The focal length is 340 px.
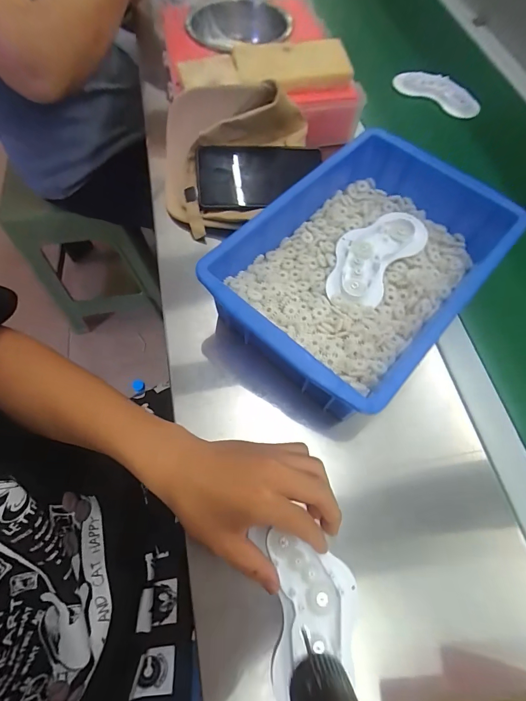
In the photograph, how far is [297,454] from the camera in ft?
0.976

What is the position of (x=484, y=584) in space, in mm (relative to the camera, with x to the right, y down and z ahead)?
(722, 764, 1094)

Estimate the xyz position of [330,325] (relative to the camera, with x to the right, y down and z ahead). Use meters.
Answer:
(0.070, -0.026, 0.350)

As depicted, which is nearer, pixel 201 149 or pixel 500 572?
pixel 201 149

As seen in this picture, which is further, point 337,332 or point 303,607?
point 337,332

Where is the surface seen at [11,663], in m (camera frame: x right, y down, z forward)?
(-0.193, 0.240, 0.257)

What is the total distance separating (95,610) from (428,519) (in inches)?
47.60

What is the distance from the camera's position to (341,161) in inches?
15.31

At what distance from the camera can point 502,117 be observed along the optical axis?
0.726 meters

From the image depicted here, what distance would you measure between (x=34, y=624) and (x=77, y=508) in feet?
0.319

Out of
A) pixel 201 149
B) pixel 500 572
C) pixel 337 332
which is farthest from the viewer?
pixel 500 572

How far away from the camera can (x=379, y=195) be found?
433 millimetres

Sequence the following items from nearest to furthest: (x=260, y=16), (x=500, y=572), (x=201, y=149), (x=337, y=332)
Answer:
1. (x=337, y=332)
2. (x=201, y=149)
3. (x=260, y=16)
4. (x=500, y=572)

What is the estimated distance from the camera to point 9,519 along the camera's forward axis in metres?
0.239

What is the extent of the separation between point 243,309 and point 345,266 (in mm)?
153

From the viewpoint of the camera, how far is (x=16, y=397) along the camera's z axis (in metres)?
0.295

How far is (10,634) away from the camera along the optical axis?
0.253 metres

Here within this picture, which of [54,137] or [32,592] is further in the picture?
[54,137]

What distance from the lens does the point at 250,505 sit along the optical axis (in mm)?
246

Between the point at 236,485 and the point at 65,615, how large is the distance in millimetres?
179

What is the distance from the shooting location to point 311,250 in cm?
39.8

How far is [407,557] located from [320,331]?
4.430 feet

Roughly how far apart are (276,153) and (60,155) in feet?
1.712
